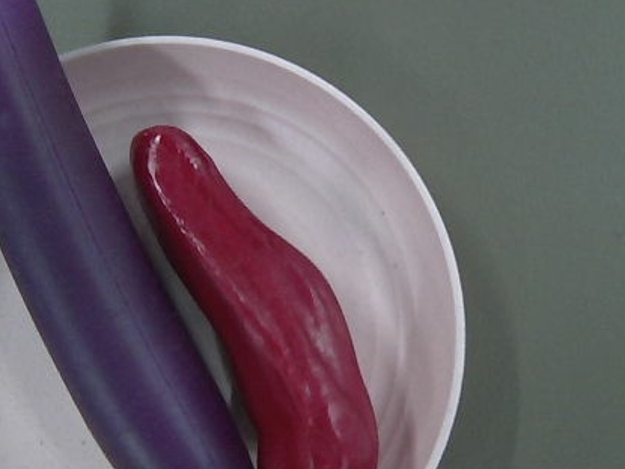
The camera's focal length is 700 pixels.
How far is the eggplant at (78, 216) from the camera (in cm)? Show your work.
True span ≈ 3.8 cm
Edge pixels: (2, 251), (120, 197)
Apparent span = sqrt((120 - 2)^2 + (251 - 197)^2) = 130 px
Depth = focal length * true span / apparent span = 700 * 3.8 / 130 = 20.5 cm
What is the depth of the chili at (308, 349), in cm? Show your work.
True span ≈ 3.9 cm
Edge pixels: (236, 380), (349, 332)
Apparent span = sqrt((349 - 236)^2 + (380 - 332)^2) = 123 px
Depth = focal length * true span / apparent span = 700 * 3.9 / 123 = 22.2 cm
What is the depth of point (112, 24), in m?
0.271
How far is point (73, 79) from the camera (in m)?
0.242
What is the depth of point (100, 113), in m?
0.254
